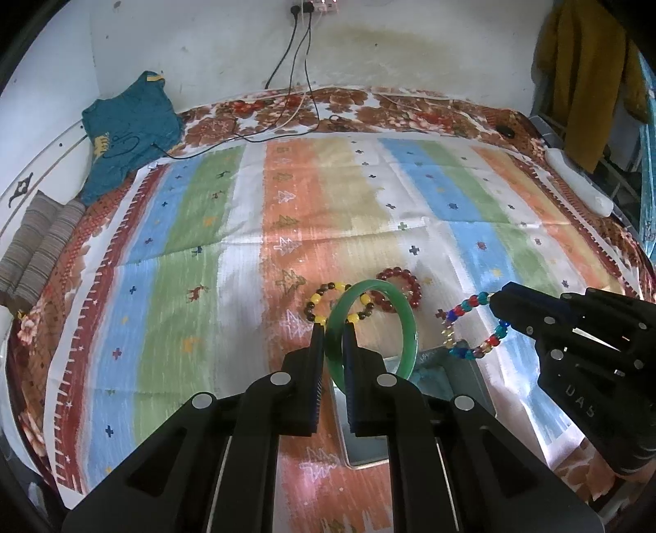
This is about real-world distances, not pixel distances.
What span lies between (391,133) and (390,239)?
487mm

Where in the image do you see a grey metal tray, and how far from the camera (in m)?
[468,373], 0.210 m

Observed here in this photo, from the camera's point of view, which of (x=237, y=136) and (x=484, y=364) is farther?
(x=237, y=136)

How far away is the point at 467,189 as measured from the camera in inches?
20.14

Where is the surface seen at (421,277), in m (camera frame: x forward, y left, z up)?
(0.350, -0.129, -0.010)

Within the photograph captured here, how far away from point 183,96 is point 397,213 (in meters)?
1.000

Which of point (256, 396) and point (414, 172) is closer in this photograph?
point (256, 396)

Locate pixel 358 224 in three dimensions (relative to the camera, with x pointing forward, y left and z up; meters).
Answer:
(0.413, -0.042, 0.077)

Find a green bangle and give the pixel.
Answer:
(404, 316)

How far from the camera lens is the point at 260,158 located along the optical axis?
55.4 cm

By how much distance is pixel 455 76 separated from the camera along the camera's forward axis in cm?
76.9

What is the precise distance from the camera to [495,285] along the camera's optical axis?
34.4 centimetres

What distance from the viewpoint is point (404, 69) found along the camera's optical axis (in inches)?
29.96

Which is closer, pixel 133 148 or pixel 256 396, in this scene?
pixel 256 396

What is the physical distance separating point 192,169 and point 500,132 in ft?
3.793

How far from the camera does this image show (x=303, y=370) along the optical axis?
84 millimetres

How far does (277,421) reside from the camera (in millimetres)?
61

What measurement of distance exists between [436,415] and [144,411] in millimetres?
319

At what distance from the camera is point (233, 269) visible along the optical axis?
1.134ft
